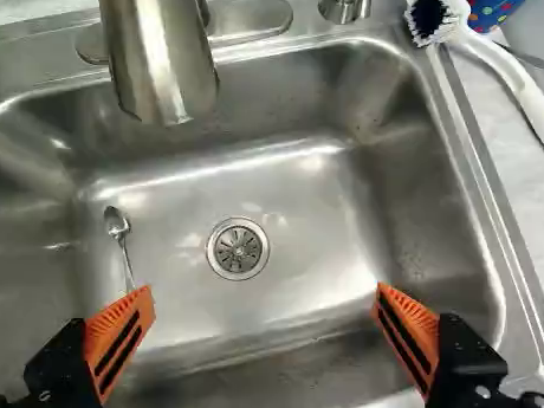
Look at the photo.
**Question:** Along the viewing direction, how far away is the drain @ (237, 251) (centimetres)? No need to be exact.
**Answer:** 51 centimetres

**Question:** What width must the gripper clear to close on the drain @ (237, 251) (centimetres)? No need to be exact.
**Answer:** 11 centimetres

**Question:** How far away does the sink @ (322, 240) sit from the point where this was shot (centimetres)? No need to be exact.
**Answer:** 52 centimetres

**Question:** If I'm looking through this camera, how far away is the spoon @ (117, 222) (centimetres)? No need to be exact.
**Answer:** 49 centimetres

